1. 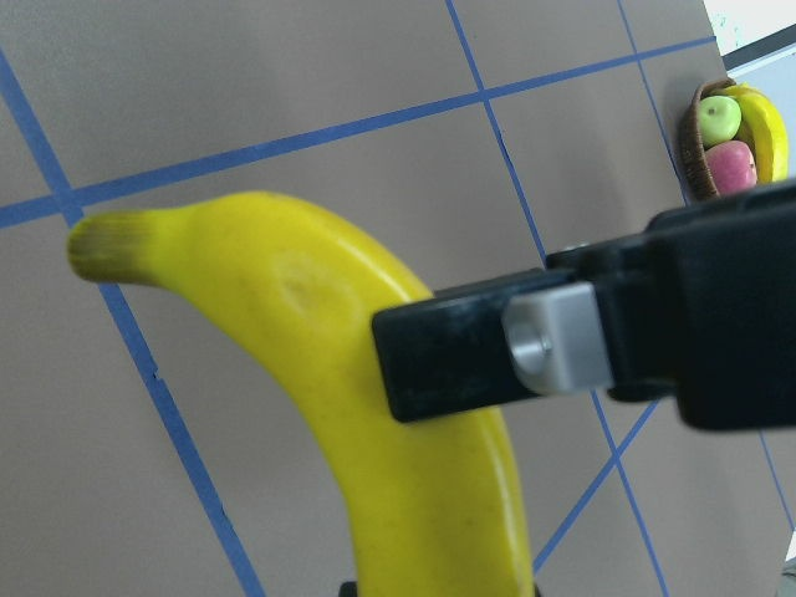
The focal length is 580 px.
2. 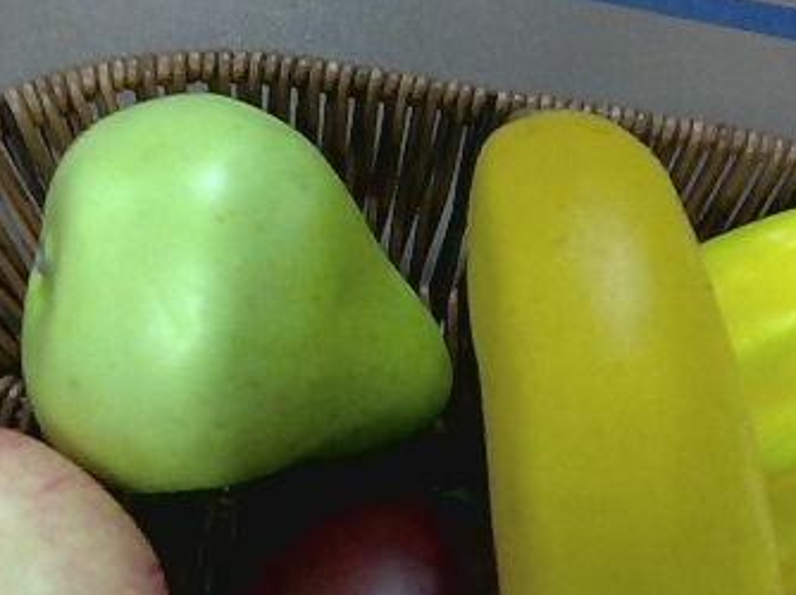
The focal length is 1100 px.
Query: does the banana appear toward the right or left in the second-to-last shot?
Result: Left
